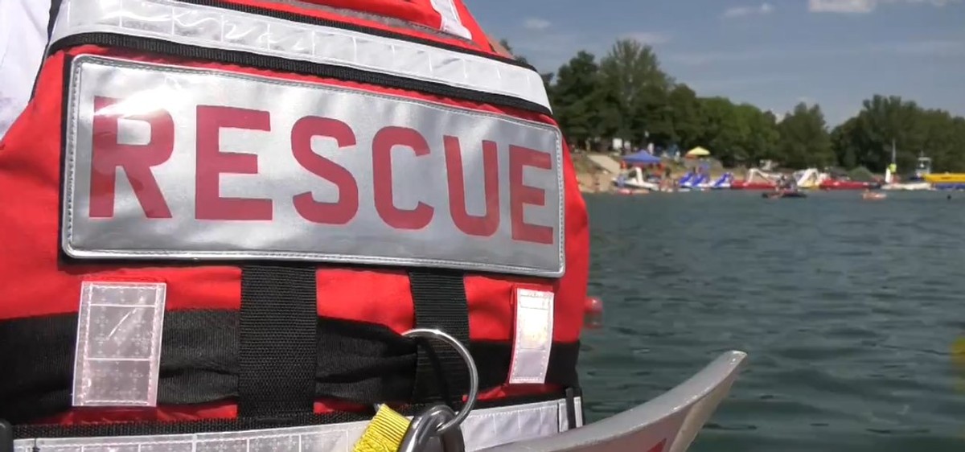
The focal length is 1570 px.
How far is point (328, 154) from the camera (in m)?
0.84
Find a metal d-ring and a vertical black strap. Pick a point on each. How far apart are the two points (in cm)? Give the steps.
Metal d-ring: at (468, 365), depth ≈ 86.2 cm
Vertical black strap: at (277, 340), depth ≈ 81.2 cm
Difference in the image plane ≈ 10.0 cm
Depth difference = 86.2 - 81.2 = 5.0 cm
Straight-line distance = √(difference in the image plane² + depth difference²) = √(10.0² + 5.0²) = 11.2 cm
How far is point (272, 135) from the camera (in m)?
0.83
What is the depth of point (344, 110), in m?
0.85
